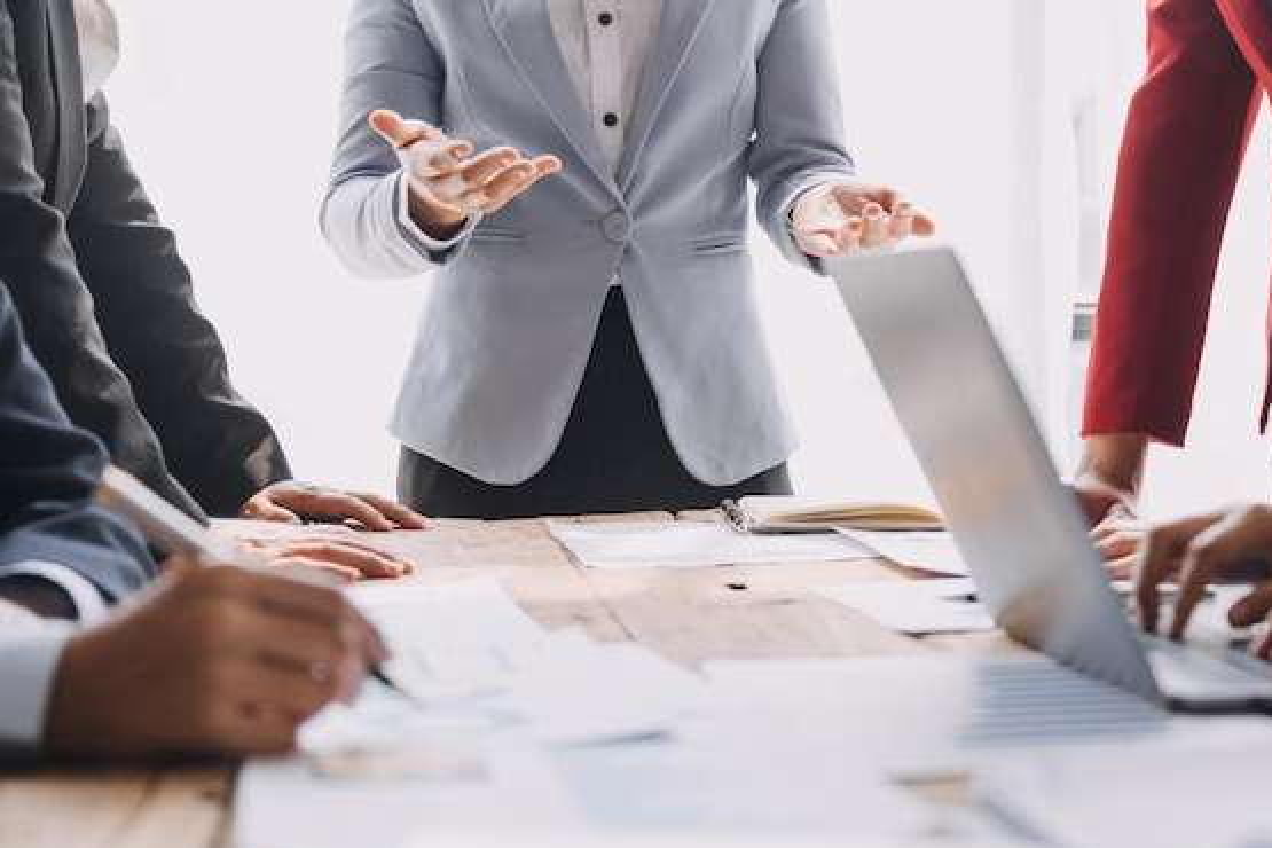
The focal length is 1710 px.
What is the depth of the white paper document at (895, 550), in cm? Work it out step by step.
Edge pixels: (837, 532), (952, 535)
Real size: about 10.6 cm
Apparent size = sqrt((952 - 837)^2 + (535 - 532)^2) = 115 px
Depth = focal length * real size / apparent size = 1710 * 10.6 / 115 = 157.6 cm
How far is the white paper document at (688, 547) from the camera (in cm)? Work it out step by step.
Edge pixels: (559, 543), (856, 545)
Real size: about 28.0 cm
Apparent size = sqrt((856 - 559)^2 + (545 - 543)^2) = 297 px
Depth = focal length * real size / apparent size = 1710 * 28.0 / 297 = 161.2 cm
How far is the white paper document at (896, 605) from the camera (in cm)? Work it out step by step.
Edge pixels: (823, 595), (973, 586)
Real size: about 11.1 cm
Apparent size = sqrt((973 - 823)^2 + (595 - 586)^2) = 150 px
Depth = focal length * real size / apparent size = 1710 * 11.1 / 150 = 126.5 cm
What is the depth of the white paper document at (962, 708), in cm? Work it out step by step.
Edge pixels: (726, 705), (1141, 699)
Real size: about 21.9 cm
Apparent size = sqrt((1141 - 726)^2 + (705 - 699)^2) = 415 px
Depth = focal length * real size / apparent size = 1710 * 21.9 / 415 = 90.2 cm
